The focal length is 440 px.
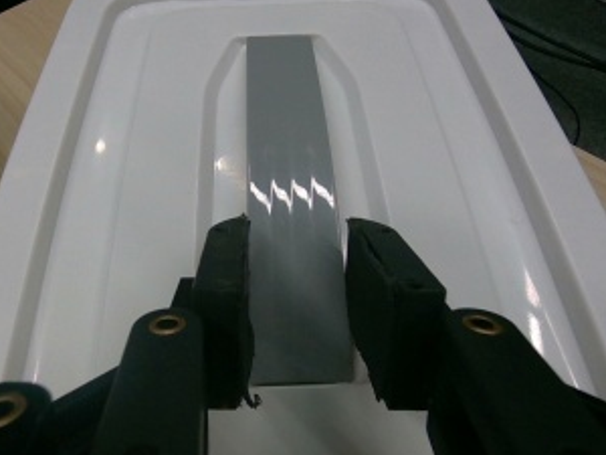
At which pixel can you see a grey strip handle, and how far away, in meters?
(287, 136), 0.151 meters

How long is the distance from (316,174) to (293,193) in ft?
0.036

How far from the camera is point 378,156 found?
173mm

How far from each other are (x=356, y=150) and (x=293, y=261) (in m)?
0.074

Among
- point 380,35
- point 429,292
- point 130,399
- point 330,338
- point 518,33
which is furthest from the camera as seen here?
point 518,33

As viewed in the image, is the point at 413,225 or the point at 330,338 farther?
the point at 413,225

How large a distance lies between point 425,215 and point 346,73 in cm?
7.5

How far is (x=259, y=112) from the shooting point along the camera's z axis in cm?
15.9

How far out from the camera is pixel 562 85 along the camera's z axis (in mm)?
1336

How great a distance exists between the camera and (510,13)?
150.3 cm

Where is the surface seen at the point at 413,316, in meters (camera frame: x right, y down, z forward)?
(0.018, 0.015, 0.075)

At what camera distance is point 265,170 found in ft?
0.455

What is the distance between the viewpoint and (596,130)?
1.249m

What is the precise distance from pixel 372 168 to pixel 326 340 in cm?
8.7

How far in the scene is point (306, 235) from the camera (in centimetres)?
12.1

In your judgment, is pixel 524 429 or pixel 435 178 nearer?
pixel 524 429

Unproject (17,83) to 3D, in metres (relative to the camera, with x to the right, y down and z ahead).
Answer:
(-0.230, -0.116, 0.331)

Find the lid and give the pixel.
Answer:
[148,172]

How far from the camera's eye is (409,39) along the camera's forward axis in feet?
0.677
